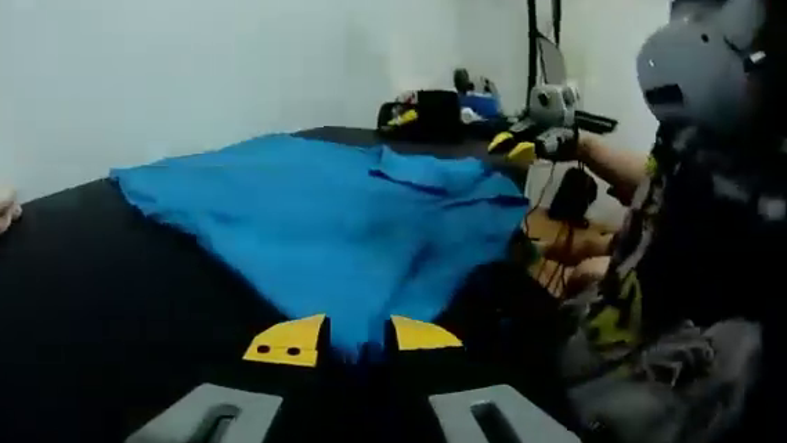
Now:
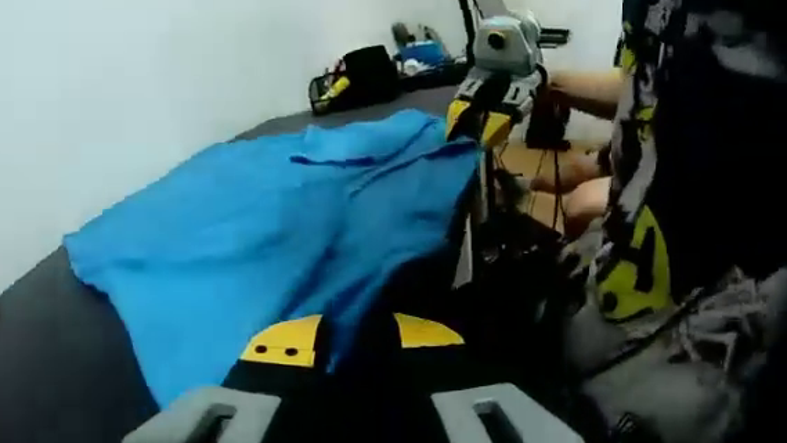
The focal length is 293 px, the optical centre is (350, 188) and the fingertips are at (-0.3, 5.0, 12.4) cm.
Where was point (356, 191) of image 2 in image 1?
[429, 213]
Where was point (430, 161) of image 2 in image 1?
[491, 205]
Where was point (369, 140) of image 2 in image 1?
[439, 174]
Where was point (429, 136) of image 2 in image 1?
[489, 184]
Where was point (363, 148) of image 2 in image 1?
[433, 179]
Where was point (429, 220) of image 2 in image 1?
[494, 244]
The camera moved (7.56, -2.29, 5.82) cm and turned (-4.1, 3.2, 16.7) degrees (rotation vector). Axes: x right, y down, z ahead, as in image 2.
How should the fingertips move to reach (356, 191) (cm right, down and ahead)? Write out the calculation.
Same point in image 1: (429, 213)
Lens distortion: too large to triangulate
Depth ≈ 24.9 cm
Right of the camera = (x - centre x) · depth / focal length = (356 - 350) · 24.9 / 293 = 0.5 cm
Down from the camera = (y - centre y) · depth / focal length = (191 - 188) · 24.9 / 293 = 0.3 cm
Offset = (right, down, depth) - fingertips = (0.5, 0.3, 24.9) - (-0.3, 5.0, 12.4) = (0.8, -4.7, 12.5) cm
Is that point where the fingertips would close? no
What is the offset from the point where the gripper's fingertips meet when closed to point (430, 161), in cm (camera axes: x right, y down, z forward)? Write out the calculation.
Same point in image 1: (491, 205)
Lens distortion: too large to triangulate
Depth ≈ 27.4 cm
Right of the camera ≈ 7.7 cm
Down from the camera ≈ -2.6 cm
Offset = (right, down, depth) - fingertips = (7.7, -2.6, 27.4) - (-0.3, 5.0, 12.4) = (8.0, -7.6, 15.0) cm
Is that point where the fingertips would close? no
